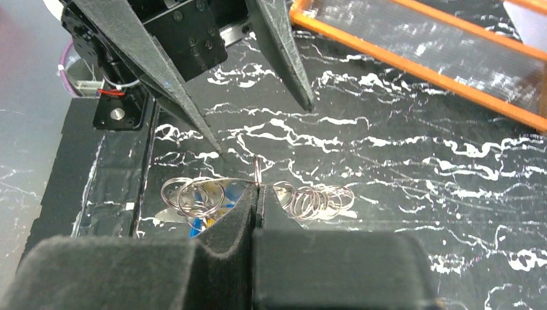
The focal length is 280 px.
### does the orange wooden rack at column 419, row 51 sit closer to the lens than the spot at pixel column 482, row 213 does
no

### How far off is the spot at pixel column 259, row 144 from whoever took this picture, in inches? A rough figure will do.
17 in

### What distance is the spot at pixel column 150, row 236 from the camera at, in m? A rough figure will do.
0.35 m

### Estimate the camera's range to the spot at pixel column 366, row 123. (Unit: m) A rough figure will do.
0.46 m

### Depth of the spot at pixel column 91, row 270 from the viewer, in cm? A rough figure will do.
3 cm

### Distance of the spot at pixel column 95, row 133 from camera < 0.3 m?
no

